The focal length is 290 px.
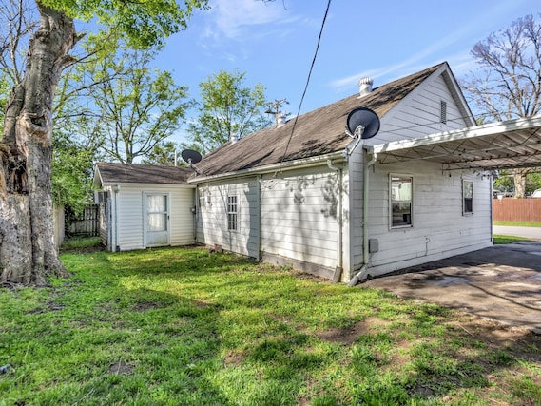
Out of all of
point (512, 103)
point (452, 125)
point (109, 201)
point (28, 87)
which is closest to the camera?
point (28, 87)

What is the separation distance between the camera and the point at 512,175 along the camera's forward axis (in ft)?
78.1

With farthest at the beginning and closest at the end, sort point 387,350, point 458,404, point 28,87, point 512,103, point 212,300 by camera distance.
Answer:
point 512,103 → point 28,87 → point 212,300 → point 387,350 → point 458,404

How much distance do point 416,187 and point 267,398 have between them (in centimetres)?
647

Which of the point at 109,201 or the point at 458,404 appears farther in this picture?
the point at 109,201

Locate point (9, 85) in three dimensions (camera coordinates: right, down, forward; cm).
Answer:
(-1309, -592, 1405)

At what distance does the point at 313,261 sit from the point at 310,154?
7.90 ft

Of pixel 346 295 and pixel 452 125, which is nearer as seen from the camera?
pixel 346 295

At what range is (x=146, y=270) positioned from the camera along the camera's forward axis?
7.05 metres

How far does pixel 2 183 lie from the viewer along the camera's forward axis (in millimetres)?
5257

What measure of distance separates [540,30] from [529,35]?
571 millimetres

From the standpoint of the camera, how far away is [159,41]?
8296mm

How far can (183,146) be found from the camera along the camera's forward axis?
27470 mm

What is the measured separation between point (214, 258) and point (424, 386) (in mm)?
6817

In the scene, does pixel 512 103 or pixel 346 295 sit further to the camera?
pixel 512 103

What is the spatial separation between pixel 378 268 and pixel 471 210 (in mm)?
5066

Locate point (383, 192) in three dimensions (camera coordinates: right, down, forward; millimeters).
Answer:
(2478, -230, 6440)

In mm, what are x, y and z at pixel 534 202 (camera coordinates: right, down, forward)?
(18423, -66, 20842)

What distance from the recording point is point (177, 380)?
2.52 metres

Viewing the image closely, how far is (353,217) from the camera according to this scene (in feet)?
19.0

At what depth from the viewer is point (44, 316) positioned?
12.9ft

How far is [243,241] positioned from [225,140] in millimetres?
20614

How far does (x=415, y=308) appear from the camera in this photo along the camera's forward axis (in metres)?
4.43
